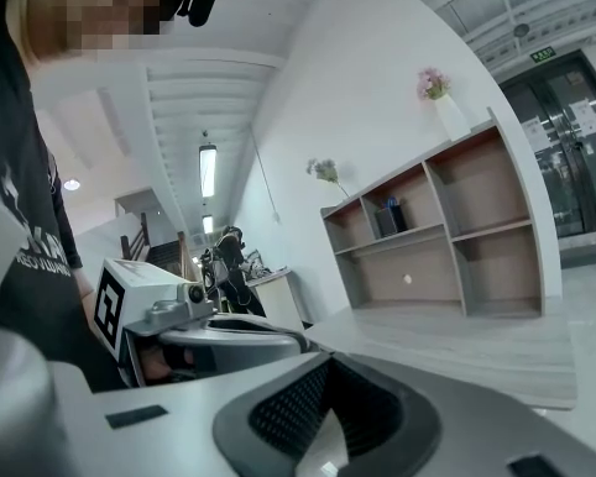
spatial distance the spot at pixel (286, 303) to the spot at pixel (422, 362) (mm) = 987
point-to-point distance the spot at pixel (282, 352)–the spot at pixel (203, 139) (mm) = 2017
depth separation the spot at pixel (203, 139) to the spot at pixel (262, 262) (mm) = 572
